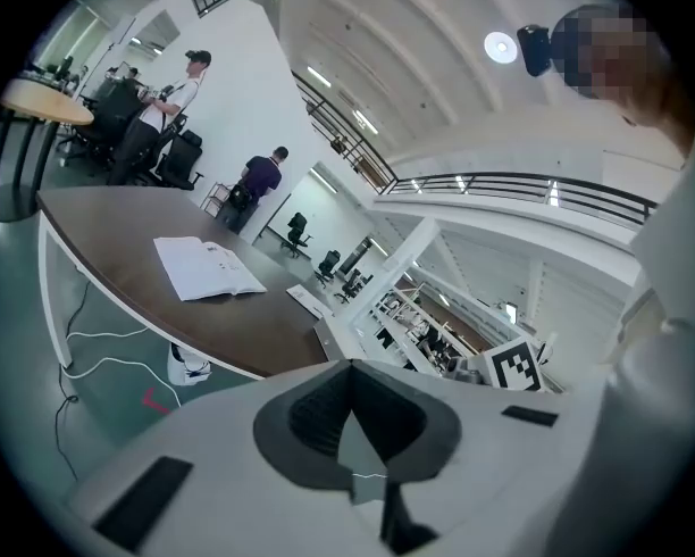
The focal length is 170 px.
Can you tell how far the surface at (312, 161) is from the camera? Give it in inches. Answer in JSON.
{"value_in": 104.2}
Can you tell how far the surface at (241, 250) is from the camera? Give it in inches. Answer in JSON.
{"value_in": 32.2}
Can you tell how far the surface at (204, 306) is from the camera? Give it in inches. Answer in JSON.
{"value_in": 14.7}
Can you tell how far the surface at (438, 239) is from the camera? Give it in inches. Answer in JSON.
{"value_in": 133.4}
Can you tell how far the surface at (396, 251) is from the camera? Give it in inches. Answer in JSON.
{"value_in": 107.2}
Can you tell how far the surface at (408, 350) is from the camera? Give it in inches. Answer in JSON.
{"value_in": 75.1}
